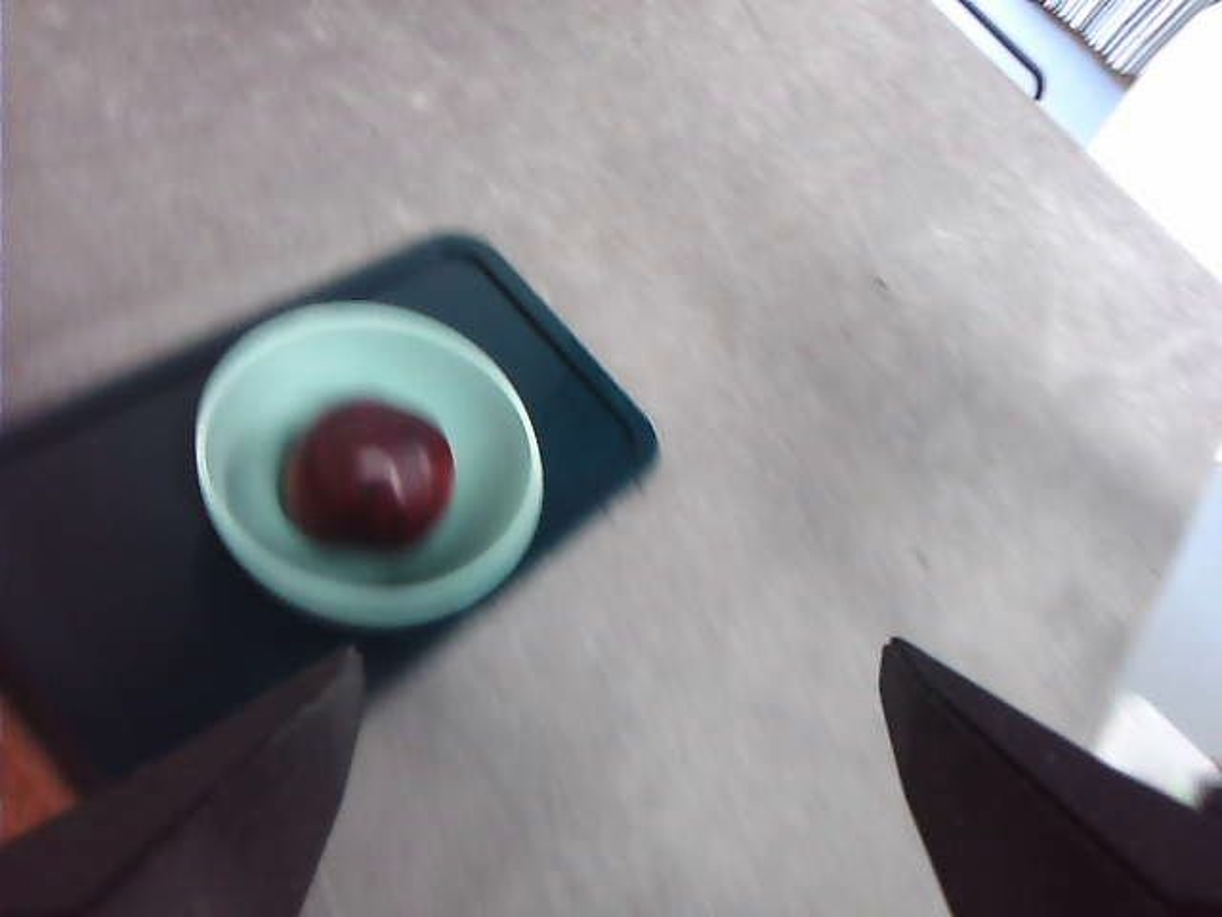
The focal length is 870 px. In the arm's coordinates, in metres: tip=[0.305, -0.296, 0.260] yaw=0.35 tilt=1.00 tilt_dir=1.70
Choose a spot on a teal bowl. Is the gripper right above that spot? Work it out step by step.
Teal bowl: pixel (312, 358)
Spot straight below the gripper: (409, 907)
Offset right in the picture ≈ -0.072 m
Offset up in the picture ≈ 0.183 m
Picture right, in the arm's axes = (cos(yaw), sin(yaw)) = (cos(0.35), sin(0.35)) = (0.939, 0.343)
Picture up, in the arm's axes = (-sin(yaw), cos(yaw)) = (-0.343, 0.939)
Move = offset right × picture right + offset up × picture up = -0.072 × (0.939, 0.343) + 0.183 × (-0.343, 0.939) = (-0.130, 0.147) m
Goal = tip + move = (0.305, -0.296) + (-0.130, 0.147) = (0.175, -0.149) m
Length of the move = √((-0.130)² + 0.147²) = 0.196 m
Lined up (within 0.02 m)? 0.196 ≥ 0.02, so no
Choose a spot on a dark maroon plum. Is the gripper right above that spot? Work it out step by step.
Dark maroon plum: pixel (371, 469)
Spot straight below the gripper: (409, 907)
Offset right in the picture ≈ -0.041 m
Offset up in the picture ≈ 0.134 m
Picture right, in the arm's axes = (cos(yaw), sin(yaw)) = (cos(0.35), sin(0.35)) = (0.939, 0.343)
Picture up, in the arm's axes = (-sin(yaw), cos(yaw)) = (-0.343, 0.939)
Move = offset right × picture right + offset up × picture up = -0.041 × (0.939, 0.343) + 0.134 × (-0.343, 0.939) = (-0.084, 0.112) m
Goal = tip + move = (0.305, -0.296) + (-0.084, 0.112) = (0.221, -0.184) m
Length of the move = √((-0.084)² + 0.112²) = 0.140 m
Lined up (within 0.02 m)? 0.140 ≥ 0.02, so no
